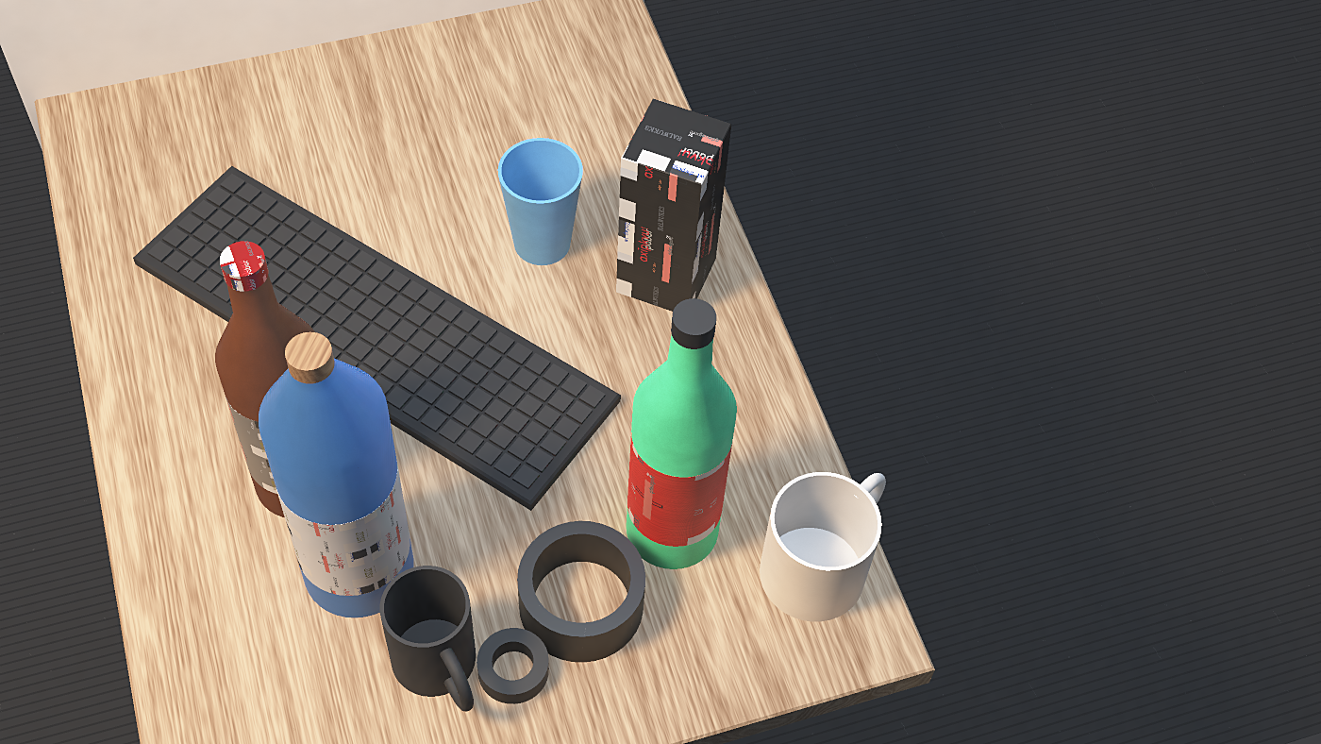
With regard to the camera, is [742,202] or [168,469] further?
[742,202]

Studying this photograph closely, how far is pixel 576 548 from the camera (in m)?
1.35

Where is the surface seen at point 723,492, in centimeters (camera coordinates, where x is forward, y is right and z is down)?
(131.5, 4.9, 9.3)

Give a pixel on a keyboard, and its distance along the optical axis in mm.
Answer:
(395, 336), 1469 mm

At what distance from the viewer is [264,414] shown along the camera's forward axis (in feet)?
3.78

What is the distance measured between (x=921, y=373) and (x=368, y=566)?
1.42 metres

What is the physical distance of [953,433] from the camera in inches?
98.16

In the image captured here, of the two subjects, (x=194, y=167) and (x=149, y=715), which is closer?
(x=149, y=715)

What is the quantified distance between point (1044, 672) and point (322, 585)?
4.205ft

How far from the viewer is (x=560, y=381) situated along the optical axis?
4.749 feet

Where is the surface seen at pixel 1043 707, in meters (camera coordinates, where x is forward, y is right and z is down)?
(2.264, 0.509, 0.447)

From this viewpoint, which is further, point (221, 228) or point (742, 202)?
point (742, 202)

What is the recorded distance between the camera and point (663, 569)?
137.3 cm

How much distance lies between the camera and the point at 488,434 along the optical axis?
1.42 metres

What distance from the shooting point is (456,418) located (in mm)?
1423

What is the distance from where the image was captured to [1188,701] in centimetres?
227.9

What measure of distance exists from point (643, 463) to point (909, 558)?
3.915 ft

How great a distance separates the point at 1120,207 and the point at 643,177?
156.4 centimetres
